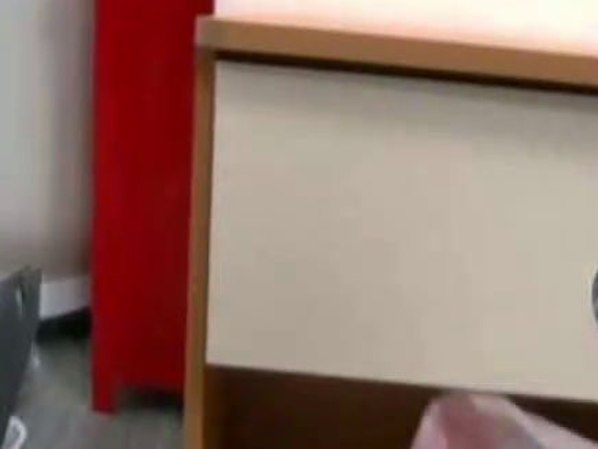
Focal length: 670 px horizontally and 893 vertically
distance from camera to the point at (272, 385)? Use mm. Estimated at 761mm.
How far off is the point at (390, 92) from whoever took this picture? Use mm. 394mm from the camera.
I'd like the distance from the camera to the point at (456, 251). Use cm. 41.2cm or so.
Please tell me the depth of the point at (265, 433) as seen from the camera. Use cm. About 78.0cm from the camera.
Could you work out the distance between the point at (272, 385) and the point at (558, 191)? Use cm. Close to 42.5cm.
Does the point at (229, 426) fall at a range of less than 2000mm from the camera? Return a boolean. true
